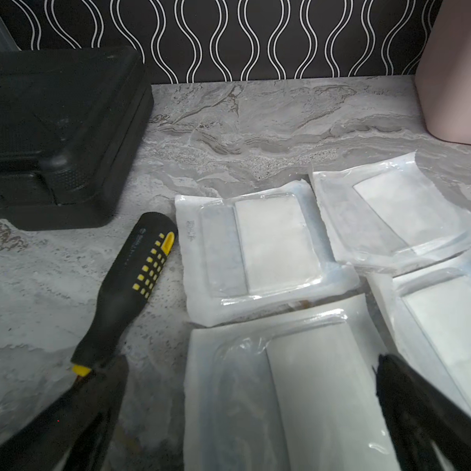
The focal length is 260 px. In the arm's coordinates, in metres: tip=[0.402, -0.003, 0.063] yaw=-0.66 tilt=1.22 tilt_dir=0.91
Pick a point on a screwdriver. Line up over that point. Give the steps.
Screwdriver: pixel (133, 273)
Where the gripper would land: (254, 402)
Error right in the picture ≈ -0.072 m
Error up in the picture ≈ 0.058 m
Picture right, in the arm's axes = (cos(yaw), sin(yaw)) = (cos(-0.66), sin(-0.66)) = (0.790, -0.613)
Picture up, in the arm's axes = (-sin(yaw), cos(yaw)) = (0.613, 0.790)
Move = error right × picture right + error up × picture up = -0.072 × (0.790, -0.613) + 0.058 × (0.613, 0.790) = (-0.021, 0.090) m
Goal = tip + move = (0.402, -0.003) + (-0.021, 0.090) = (0.381, 0.087) m
Length of the move = √((-0.021)² + 0.090²) = 0.092 m
Lined up before moving (within 0.02 m)? 0.092 ≥ 0.02, so no
